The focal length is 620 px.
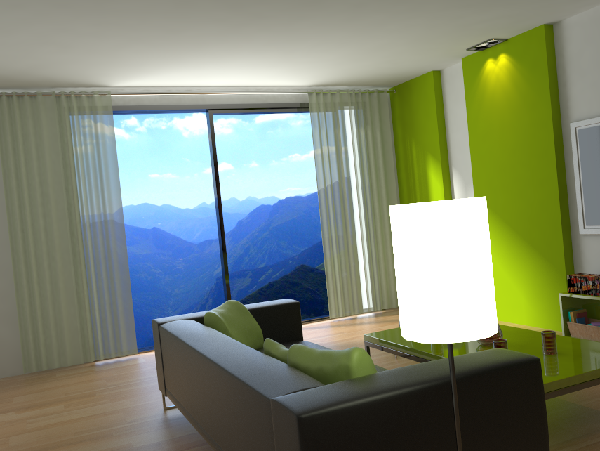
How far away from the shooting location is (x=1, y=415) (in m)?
4.55

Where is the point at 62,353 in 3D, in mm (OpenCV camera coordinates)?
(-2230, 1195, 5898)

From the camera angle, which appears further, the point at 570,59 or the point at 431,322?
the point at 570,59

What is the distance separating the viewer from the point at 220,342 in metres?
3.20

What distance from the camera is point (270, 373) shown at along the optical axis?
8.08 ft

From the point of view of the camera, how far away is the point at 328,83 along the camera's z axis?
270 inches

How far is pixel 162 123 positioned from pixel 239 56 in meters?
7.59

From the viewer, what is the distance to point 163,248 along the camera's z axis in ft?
41.2

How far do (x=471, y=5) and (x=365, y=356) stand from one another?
319 cm

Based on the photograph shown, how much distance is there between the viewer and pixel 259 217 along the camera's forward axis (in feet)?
42.7

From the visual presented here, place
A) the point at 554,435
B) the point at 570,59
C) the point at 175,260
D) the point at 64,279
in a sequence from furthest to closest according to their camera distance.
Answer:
1. the point at 175,260
2. the point at 64,279
3. the point at 570,59
4. the point at 554,435

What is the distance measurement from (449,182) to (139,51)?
11.5ft

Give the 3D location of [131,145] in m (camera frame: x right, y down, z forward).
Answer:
(-3.32, -1.57, 12.36)

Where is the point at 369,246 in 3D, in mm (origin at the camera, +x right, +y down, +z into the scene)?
(805, 248, 7189)

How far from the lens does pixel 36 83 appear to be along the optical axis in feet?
18.6

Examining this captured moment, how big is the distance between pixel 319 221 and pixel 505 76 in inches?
299

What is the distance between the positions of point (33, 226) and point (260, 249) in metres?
7.41

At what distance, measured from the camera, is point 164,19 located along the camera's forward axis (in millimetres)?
4231

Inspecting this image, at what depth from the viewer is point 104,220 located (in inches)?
239

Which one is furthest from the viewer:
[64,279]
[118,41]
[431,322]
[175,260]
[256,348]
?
[175,260]

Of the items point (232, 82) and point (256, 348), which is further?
point (232, 82)

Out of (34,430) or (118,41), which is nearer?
(34,430)

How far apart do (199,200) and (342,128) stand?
6312mm
